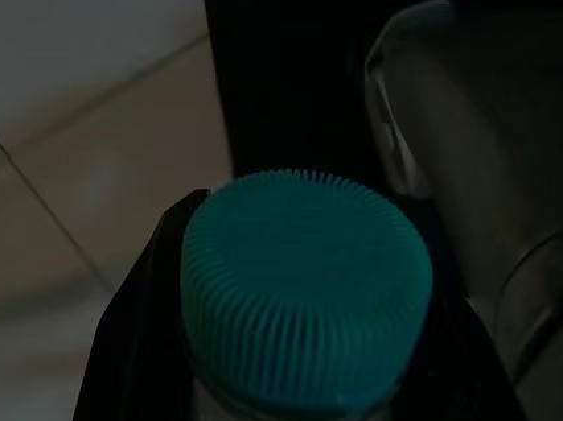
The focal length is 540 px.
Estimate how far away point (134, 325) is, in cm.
6.8
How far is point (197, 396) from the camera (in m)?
0.068
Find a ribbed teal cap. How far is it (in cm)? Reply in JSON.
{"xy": [307, 272], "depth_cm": 6.4}
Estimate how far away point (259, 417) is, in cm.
6.3
